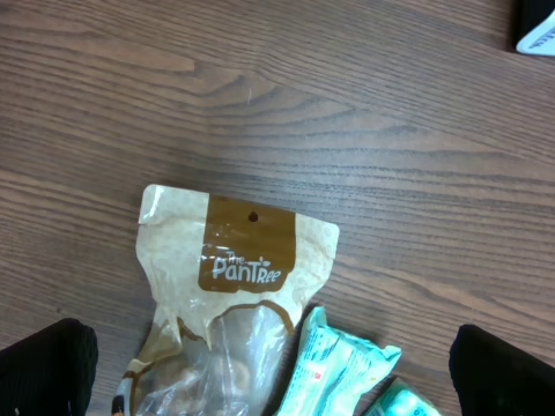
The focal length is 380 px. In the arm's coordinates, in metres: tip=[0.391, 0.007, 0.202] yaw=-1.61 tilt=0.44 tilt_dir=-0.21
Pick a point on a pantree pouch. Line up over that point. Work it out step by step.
Pantree pouch: pixel (236, 255)
Where the gripper would land: (249, 254)
Gap right in the picture ≈ -0.009 m
Gap up in the picture ≈ 0.000 m
Picture right, in the arm's axes = (cos(yaw), sin(yaw)) = (cos(-1.61), sin(-1.61)) = (-0.039, -0.999)
Picture up, in the arm's axes = (-sin(yaw), cos(yaw)) = (0.999, -0.039)
Move = gap right × picture right + gap up × picture up = -0.009 × (-0.039, -0.999) + 0.000 × (0.999, -0.039) = (0.000, 0.009) m
New position = tip + move = (0.391, 0.007) + (0.000, 0.009) = (0.391, 0.016) m
Distance to move = √(0.000² + 0.009²) = 0.009 m
Lined up before the move (within 0.02 m)? 0.009 < 0.02, so yes
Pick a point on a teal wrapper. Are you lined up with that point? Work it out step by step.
Teal wrapper: pixel (402, 399)
Where the gripper would land: (249, 254)
Gap right in the picture ≈ 0.121 m
Gap up in the picture ≈ -0.118 m
Picture right, in the arm's axes = (cos(yaw), sin(yaw)) = (cos(-1.61), sin(-1.61)) = (-0.039, -0.999)
Picture up, in the arm's axes = (-sin(yaw), cos(yaw)) = (0.999, -0.039)
Move = gap right × picture right + gap up × picture up = 0.121 × (-0.039, -0.999) + (-0.118) × (0.999, -0.039) = (-0.123, -0.116) m
New position = tip + move = (0.391, 0.007) + (-0.123, -0.116) = (0.268, -0.109) m
Distance to move = √((-0.123)² + (-0.116)²) = 0.169 m
Lined up (within 0.02 m)? 0.169 ≥ 0.02, so no
